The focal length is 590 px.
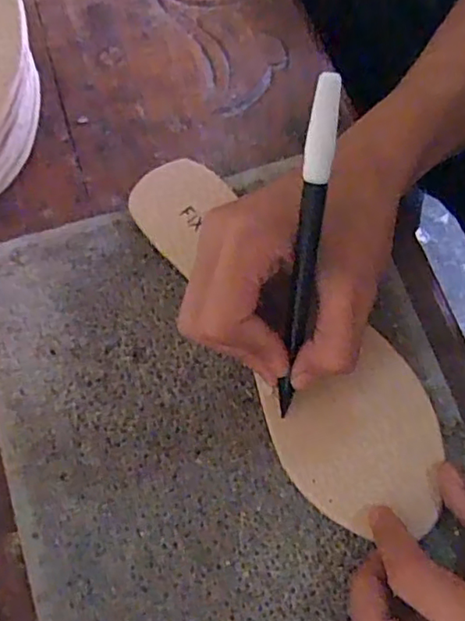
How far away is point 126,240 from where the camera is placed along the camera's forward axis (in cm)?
33.6

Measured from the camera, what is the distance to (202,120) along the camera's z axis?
1.269 feet

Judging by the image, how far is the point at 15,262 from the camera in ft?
1.106

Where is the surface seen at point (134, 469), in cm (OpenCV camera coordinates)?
(-4.6, 7.8, 28.6)

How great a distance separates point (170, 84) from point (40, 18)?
0.347 feet

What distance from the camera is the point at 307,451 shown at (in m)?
0.277

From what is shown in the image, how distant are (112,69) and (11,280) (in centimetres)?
16.4

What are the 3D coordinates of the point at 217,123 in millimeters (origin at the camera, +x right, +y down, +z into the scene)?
(-8, -115, 386)

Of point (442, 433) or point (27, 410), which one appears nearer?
point (442, 433)

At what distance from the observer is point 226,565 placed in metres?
0.264

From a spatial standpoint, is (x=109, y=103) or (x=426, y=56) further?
(x=109, y=103)

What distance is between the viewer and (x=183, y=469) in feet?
0.930

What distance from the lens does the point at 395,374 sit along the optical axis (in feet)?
0.944

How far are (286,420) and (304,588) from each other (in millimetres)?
78

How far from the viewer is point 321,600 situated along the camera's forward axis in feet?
0.834

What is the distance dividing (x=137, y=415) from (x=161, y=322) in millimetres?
50

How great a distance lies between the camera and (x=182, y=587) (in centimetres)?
26.1

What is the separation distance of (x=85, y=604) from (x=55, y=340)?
130 millimetres

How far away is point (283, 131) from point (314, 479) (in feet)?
0.714

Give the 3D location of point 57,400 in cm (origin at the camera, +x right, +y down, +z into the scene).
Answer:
(-8.6, 4.6, 30.4)

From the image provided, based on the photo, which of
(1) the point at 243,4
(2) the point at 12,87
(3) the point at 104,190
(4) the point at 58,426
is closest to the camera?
(4) the point at 58,426

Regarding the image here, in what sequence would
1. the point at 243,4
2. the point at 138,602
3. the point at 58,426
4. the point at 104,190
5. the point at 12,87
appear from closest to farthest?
1. the point at 138,602
2. the point at 58,426
3. the point at 12,87
4. the point at 104,190
5. the point at 243,4
